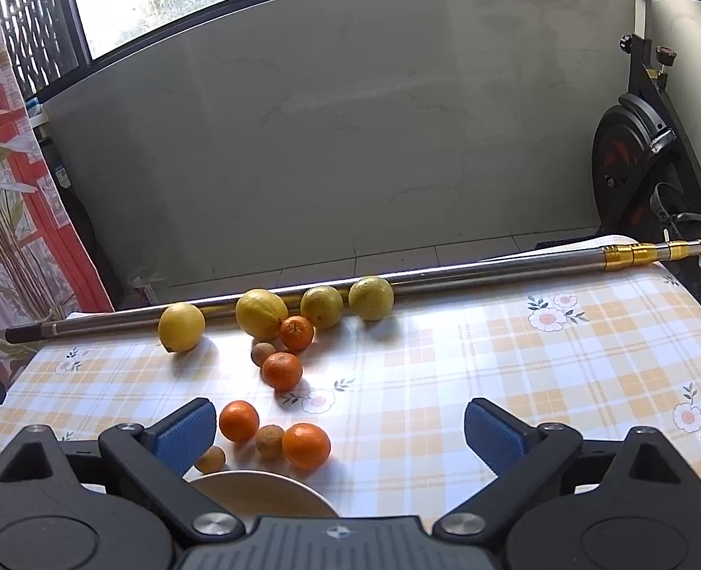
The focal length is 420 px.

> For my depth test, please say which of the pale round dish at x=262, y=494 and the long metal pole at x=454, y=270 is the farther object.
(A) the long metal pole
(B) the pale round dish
(A)
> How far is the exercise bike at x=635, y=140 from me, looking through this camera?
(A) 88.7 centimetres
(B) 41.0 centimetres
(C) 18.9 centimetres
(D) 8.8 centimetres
(A)
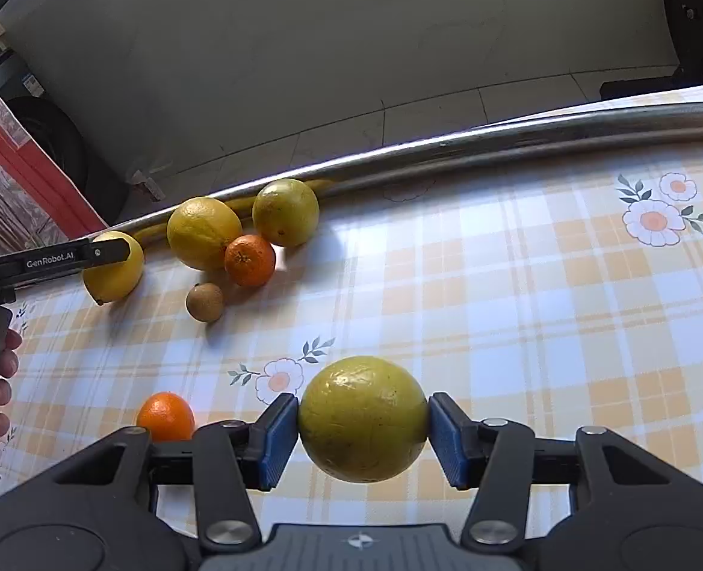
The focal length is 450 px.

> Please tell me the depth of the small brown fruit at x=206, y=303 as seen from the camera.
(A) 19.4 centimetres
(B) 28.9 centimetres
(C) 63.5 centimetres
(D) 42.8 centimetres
(B)
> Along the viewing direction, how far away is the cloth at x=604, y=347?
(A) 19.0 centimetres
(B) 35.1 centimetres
(A)
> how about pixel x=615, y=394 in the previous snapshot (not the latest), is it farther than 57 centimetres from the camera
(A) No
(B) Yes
(A)
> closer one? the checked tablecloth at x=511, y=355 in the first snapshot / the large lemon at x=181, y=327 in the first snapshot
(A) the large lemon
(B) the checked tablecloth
(B)
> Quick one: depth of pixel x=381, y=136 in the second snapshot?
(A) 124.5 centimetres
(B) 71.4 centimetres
(A)
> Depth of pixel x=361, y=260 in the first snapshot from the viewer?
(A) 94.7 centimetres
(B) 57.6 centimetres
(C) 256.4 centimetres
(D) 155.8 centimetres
(D)
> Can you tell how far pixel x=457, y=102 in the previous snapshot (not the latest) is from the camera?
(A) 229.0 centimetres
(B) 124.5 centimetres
(B)
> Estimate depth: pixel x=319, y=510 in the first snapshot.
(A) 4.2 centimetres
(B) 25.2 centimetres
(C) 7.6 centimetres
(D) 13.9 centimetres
(B)
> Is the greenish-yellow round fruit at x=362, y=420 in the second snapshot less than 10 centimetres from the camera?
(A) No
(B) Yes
(A)
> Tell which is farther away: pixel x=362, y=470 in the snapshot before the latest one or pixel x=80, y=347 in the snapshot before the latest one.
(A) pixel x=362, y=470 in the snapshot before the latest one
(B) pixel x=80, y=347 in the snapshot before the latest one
(B)
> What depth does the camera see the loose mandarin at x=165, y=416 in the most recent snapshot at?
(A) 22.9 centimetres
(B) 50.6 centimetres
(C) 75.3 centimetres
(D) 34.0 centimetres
(A)
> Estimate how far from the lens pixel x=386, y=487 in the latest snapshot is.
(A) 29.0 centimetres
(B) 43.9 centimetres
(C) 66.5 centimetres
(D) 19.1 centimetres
(D)
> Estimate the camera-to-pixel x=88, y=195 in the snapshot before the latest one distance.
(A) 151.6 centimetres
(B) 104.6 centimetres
(A)
